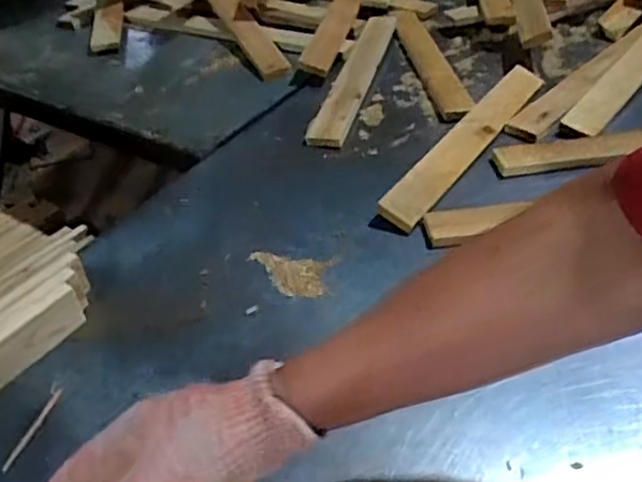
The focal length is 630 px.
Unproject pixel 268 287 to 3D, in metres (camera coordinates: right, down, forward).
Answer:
(-0.055, 0.049, 0.684)

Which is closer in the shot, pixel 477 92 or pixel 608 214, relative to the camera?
pixel 608 214

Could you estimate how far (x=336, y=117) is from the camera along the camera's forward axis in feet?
3.174

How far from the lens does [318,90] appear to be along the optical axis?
104.2cm

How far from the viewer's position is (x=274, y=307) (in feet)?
2.163

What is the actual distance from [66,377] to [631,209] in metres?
0.512

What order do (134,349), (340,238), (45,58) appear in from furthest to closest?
(45,58)
(340,238)
(134,349)

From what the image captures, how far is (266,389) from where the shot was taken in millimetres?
387

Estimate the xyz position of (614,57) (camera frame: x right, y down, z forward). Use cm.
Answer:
(48.4, -30.3, 101.6)

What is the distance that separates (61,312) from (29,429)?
0.388 feet

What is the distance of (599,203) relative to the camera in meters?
0.331

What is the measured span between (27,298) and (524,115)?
0.679 m

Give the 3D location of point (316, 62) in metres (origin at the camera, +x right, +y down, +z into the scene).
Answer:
(-0.008, -0.325, 1.146)

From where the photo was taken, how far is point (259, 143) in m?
0.932

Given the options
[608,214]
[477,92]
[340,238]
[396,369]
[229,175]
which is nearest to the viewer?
[608,214]

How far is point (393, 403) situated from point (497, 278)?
103mm

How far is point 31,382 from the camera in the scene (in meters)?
0.613

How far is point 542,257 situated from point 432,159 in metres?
0.472

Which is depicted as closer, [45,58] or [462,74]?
[462,74]

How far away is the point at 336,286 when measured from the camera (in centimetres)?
67.5

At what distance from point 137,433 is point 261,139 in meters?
0.611

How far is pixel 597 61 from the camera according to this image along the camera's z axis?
1010mm
